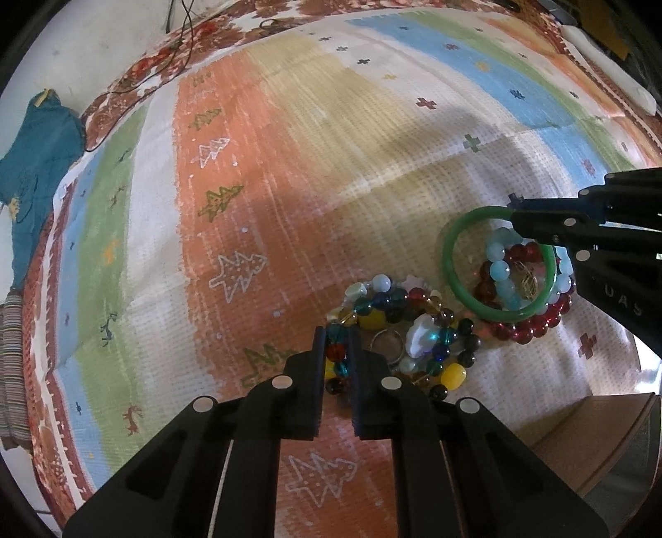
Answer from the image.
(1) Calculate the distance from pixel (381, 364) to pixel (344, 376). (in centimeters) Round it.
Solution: 4 cm
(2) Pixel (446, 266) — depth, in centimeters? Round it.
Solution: 13 cm
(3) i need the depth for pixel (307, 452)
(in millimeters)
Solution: 114 mm
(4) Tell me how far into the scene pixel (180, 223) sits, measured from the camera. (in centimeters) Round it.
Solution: 18 cm
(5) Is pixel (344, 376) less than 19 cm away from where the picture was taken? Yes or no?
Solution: yes
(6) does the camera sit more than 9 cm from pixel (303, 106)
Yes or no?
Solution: yes
